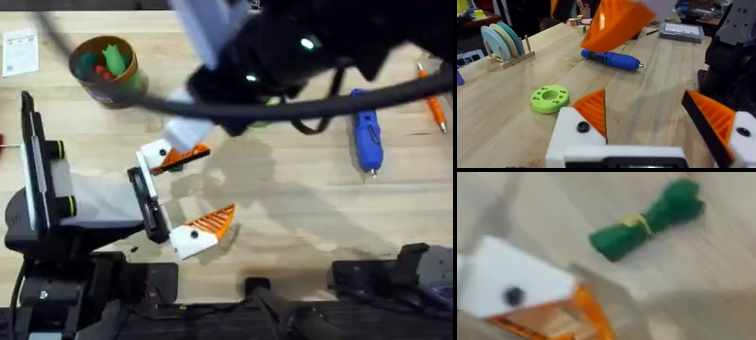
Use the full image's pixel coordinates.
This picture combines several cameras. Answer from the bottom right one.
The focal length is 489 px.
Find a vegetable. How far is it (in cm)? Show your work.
Position in the image: (648, 220)
Endpoints: (594, 248), (699, 192)
Apparent size = √((699 − 594)² + (248 − 192)²) = 119 px
Actual size ≈ 9.7 cm
Depth = focal length × actual size / apparent size = 489 × 9.7 / 119 = 39.9 cm
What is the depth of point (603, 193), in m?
0.426
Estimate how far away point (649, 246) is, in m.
0.426
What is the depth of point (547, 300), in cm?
24.6
